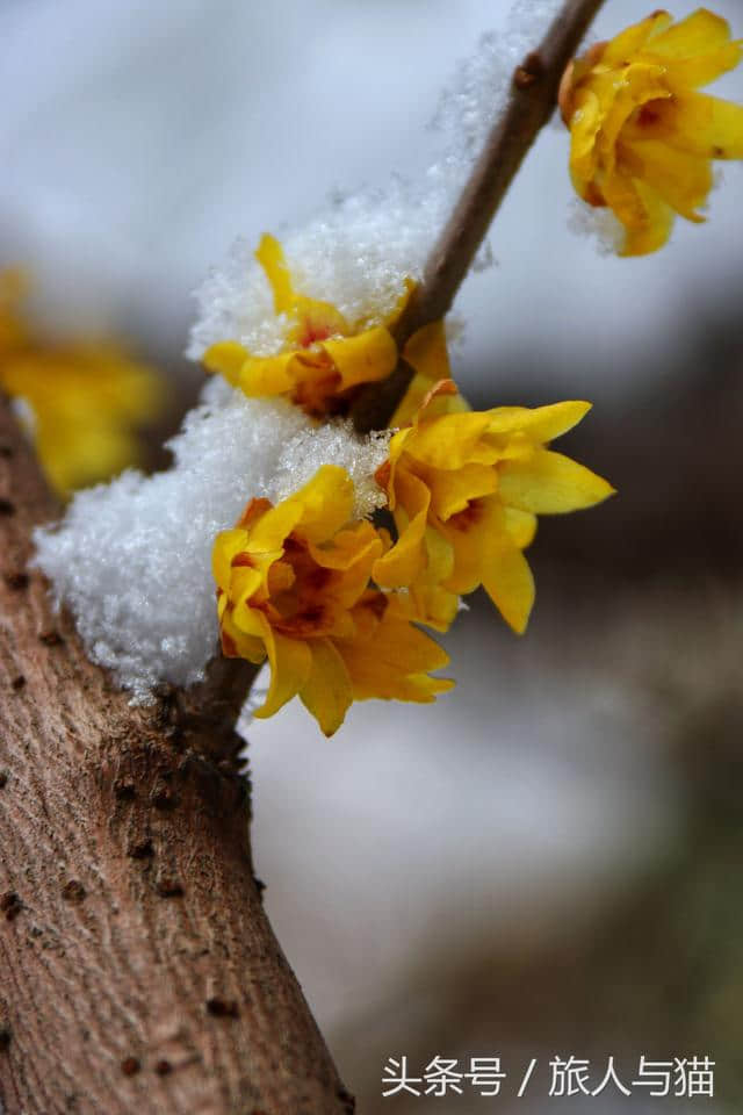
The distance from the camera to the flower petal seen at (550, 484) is 160 millimetres.
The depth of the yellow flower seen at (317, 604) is 156 millimetres.
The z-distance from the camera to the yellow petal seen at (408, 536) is 152 millimetres.
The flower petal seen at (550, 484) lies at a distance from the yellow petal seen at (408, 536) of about 18 millimetres.
